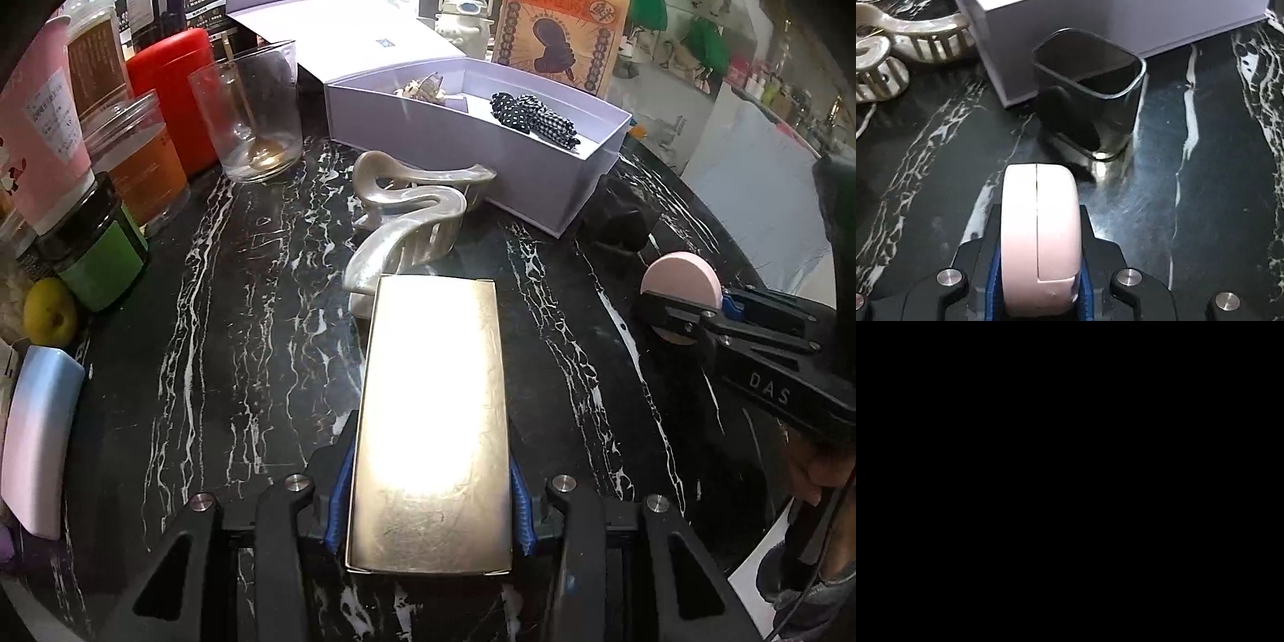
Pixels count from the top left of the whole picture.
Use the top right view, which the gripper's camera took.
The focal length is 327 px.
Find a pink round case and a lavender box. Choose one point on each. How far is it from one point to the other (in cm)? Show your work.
Pink round case: at (1041, 238), depth ~ 7.9 cm
Lavender box: at (1131, 0), depth ~ 15.3 cm
Difference in the image plane ~ 10.4 cm
Depth difference = 15.3 - 7.9 = 7.4 cm
Total distance = sqrt(difference in the image plane**2 + depth difference**2) = sqrt(10.4**2 + 7.4**2) = 12.8 cm
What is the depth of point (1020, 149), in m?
0.16
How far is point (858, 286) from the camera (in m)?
0.12
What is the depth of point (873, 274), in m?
0.12
